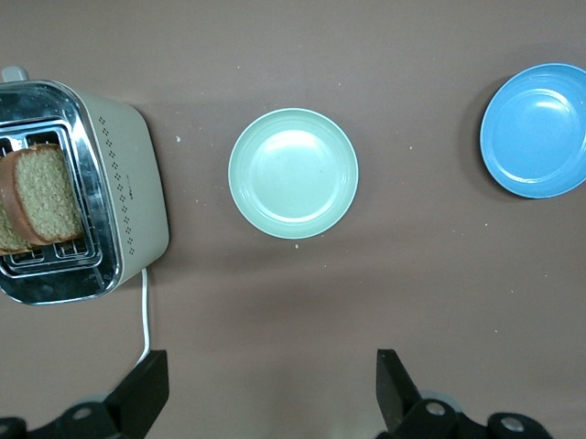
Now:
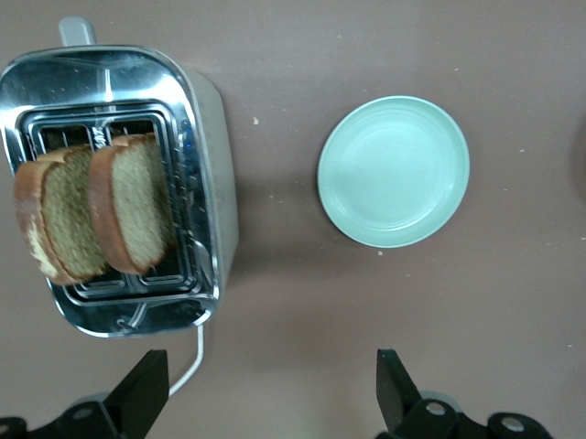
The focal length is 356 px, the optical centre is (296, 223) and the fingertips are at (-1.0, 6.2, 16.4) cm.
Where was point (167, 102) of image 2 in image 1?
[66, 119]
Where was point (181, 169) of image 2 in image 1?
[79, 166]
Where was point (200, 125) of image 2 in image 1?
[95, 134]
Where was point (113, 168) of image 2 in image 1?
[17, 163]
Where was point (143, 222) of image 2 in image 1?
[51, 206]
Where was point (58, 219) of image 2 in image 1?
out of view
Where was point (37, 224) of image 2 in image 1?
out of view
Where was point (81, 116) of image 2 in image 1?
[6, 131]
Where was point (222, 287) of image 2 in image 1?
[124, 262]
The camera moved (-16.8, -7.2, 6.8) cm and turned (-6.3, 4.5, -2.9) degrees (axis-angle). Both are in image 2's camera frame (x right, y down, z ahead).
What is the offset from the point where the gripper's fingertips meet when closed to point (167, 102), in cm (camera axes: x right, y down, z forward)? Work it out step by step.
Same point in image 1: (66, 119)
Lens distortion: small
Corrected for the turn = (66, 119) rotated by (6.3, -4.5, 2.9) degrees = (20, 54)
Shift in x = 20 − 167 = -147 px
Pixels from centre = 20 − 296 = -276 px
Depth = (focal length × move right − pixels from centre × move ahead) ÷ shift = (356 × (-16.8) − (-276) × 6.8) ÷ (-147) = (-5980.8 − (-1876.8)) ÷ (-147) = -4104 ÷ (-147) = 27.9 cm
Right of the camera = (x − centre x) × depth ÷ focal length = (167 − 296) × 27.9 ÷ 356 = -10.1 cm
Down from the camera = (y − centre y) × depth ÷ focal length = (102 − 223) × 27.9 ÷ 356 = -9.5 cm
Offset = (right, down, depth) − fingertips = (-10.1, -9.5, 27.9) − (-1.0, 6.2, 16.4) = (-9.1, -15.7, 11.5) cm
Would the fingertips close on that exact spot? no
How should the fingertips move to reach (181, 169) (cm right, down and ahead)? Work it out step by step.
Same point in image 1: (79, 166)
Lens distortion: small
Corrected for the turn = (79, 166) rotated by (6.3, -4.5, 2.9) degrees = (37, 108)
Shift in x = 37 − 181 = -144 px
Pixels from centre = 37 − 296 = -259 px
Depth = (focal length × move right − pixels from centre × move ahead) ÷ shift = (356 × (-16.8) − (-259) × 6.8) ÷ (-144) = (-5980.8 − (-1761.2)) ÷ (-144) = -4219.6 ÷ (-144) = 29.3 cm
Right of the camera = (x − centre x) × depth ÷ focal length = (181 − 296) × 29.3 ÷ 356 = -9.5 cm
Down from the camera = (y − centre y) × depth ÷ focal length = (169 − 223) × 29.3 ÷ 356 = -4.4 cm
Offset = (right, down, depth) − fingertips = (-9.5, -4.4, 29.3) − (-1.0, 6.2, 16.4) = (-8.5, -10.6, 12.9) cm
Would the fingertips close on that exact spot? no
